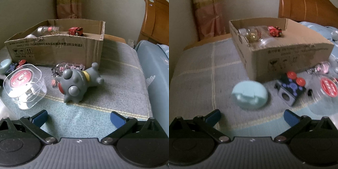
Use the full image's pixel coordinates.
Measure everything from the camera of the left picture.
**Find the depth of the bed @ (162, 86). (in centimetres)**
40.3cm

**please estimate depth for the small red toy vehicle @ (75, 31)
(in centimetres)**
29.9cm

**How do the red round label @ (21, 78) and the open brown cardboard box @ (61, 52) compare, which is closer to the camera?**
the red round label

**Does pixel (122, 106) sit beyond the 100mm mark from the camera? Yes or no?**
yes

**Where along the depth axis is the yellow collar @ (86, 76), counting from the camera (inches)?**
6.1in

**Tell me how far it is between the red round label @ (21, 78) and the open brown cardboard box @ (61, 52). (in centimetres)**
9.3cm

